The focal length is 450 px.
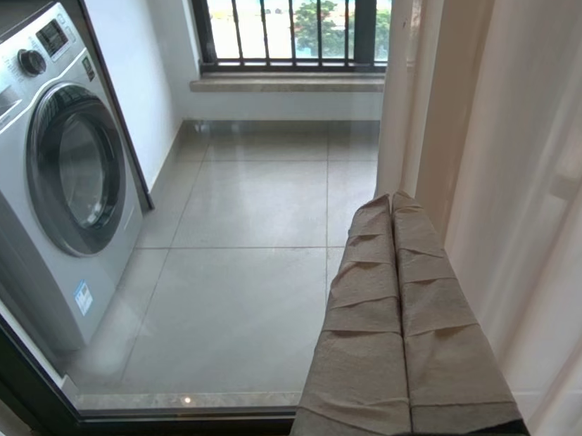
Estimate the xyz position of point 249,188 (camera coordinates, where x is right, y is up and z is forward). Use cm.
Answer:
(-15.8, 11.5, 186.4)

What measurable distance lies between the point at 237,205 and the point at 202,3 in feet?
2.905

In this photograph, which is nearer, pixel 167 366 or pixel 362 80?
pixel 167 366

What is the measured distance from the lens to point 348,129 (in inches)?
83.05

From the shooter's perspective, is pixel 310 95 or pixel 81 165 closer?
pixel 81 165

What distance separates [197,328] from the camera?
4.657 feet

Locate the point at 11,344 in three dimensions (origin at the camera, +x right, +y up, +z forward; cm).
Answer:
(-54.4, -25.1, 96.4)

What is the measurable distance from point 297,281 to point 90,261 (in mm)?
610

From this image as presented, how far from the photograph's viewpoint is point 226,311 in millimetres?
1452

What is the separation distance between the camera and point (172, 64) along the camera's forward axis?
1997mm

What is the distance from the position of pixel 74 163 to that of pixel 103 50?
419 millimetres

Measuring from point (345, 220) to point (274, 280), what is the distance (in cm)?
37.3

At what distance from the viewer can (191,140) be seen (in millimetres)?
2118

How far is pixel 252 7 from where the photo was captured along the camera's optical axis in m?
1.970

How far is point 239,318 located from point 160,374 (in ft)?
0.879

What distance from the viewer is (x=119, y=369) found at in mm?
1351

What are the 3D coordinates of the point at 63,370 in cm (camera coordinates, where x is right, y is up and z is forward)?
(-61.3, -41.9, 131.4)

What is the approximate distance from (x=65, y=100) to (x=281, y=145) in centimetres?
96.8

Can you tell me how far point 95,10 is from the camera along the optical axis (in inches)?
57.06

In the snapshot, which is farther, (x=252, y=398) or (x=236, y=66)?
(x=236, y=66)

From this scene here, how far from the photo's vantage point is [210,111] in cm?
213.5
